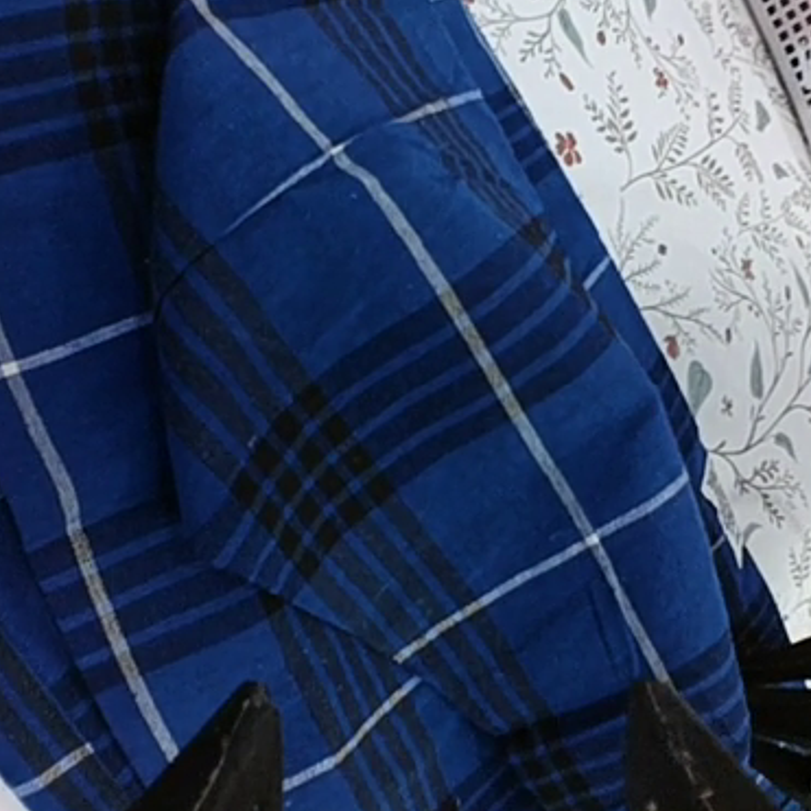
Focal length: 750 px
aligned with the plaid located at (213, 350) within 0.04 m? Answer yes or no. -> No.
